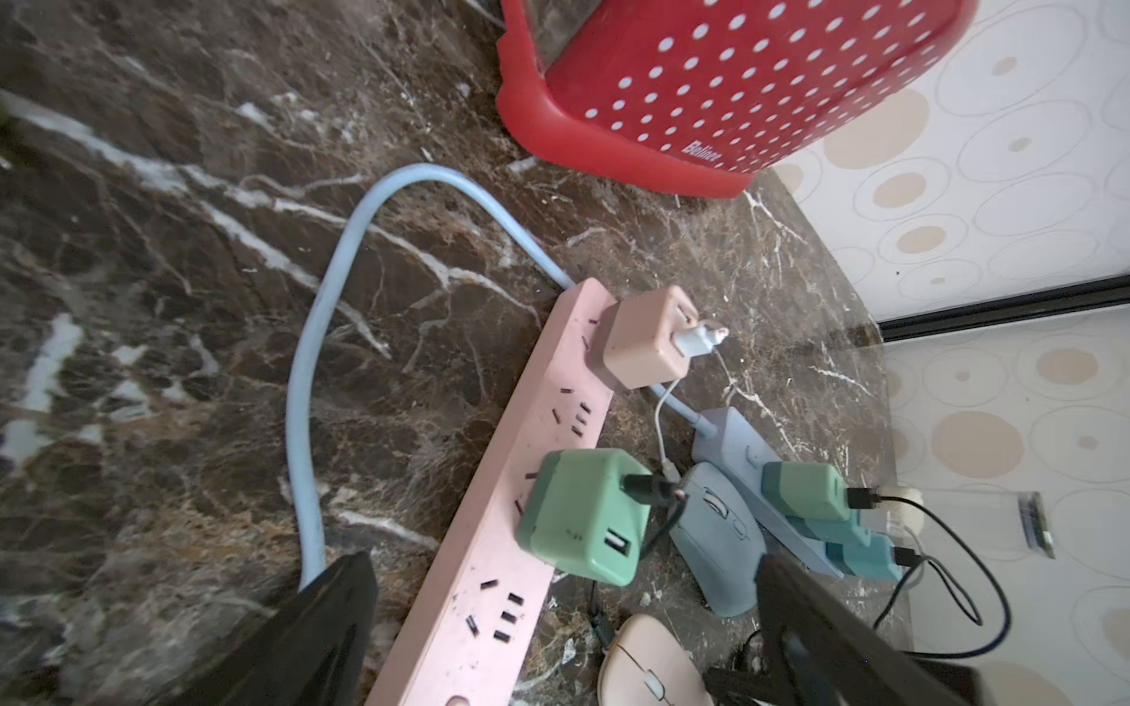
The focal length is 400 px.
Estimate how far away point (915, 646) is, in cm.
58.8
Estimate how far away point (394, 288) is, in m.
0.177
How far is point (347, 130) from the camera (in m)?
0.175
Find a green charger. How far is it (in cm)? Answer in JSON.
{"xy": [582, 525], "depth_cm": 13.5}
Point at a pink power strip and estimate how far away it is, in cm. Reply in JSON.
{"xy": [461, 645], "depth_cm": 14.2}
